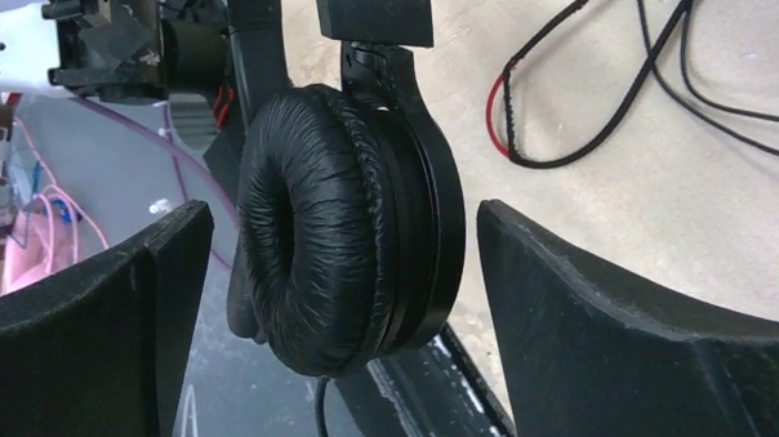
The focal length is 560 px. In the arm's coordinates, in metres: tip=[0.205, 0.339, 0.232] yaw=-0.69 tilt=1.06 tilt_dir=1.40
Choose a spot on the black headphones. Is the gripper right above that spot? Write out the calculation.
Black headphones: pixel (348, 262)
Where the gripper would land: (343, 209)
Offset right in the picture ≈ 0.026 m
Offset up in the picture ≈ -0.006 m
Picture right, in the arm's axes = (cos(yaw), sin(yaw)) = (cos(-0.69), sin(-0.69)) = (0.771, -0.637)
Picture up, in the arm's axes = (-sin(yaw), cos(yaw)) = (0.637, 0.771)
Move = offset right * picture right + offset up * picture up = 0.026 * (0.771, -0.637) + (-0.006) * (0.637, 0.771) = (0.016, -0.021) m
New position = tip + move = (0.205, 0.339) + (0.016, -0.021) = (0.221, 0.318) m
Distance to move = sqrt(0.016^2 + (-0.021)^2) = 0.026 m
Lined up (within 0.02 m)? 0.026 >= 0.02, so no
